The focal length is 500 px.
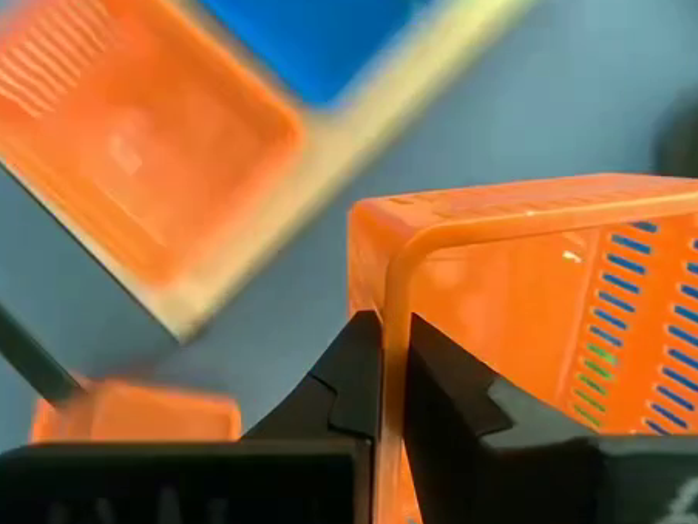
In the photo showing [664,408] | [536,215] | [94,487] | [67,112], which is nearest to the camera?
[94,487]

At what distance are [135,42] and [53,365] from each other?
0.721 feet

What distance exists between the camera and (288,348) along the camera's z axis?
34.5cm

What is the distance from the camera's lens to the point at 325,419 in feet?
0.205

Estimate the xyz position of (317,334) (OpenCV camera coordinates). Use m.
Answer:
(-0.022, 0.050, 0.346)

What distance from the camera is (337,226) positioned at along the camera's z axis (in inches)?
13.80

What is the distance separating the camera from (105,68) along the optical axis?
0.308 m

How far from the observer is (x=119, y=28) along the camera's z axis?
0.300m

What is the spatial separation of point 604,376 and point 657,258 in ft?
0.135

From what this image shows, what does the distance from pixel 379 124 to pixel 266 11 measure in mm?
101

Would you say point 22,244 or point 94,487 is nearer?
point 94,487

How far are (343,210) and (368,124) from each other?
0.065 m

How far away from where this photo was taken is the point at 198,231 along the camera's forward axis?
308mm

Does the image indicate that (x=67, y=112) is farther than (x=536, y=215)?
Yes

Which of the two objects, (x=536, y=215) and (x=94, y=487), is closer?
(x=94, y=487)

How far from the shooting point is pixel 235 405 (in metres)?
0.340

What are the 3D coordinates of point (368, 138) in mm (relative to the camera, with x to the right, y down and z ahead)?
(12, -77, 312)

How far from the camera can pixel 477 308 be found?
151mm

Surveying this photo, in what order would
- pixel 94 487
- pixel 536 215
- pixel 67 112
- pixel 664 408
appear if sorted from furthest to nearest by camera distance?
pixel 67 112 > pixel 664 408 > pixel 536 215 > pixel 94 487

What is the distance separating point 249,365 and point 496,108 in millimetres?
252

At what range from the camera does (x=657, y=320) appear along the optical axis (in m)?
0.140

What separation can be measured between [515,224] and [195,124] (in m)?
0.270

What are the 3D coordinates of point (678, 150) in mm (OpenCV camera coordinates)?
(237, -80, 356)
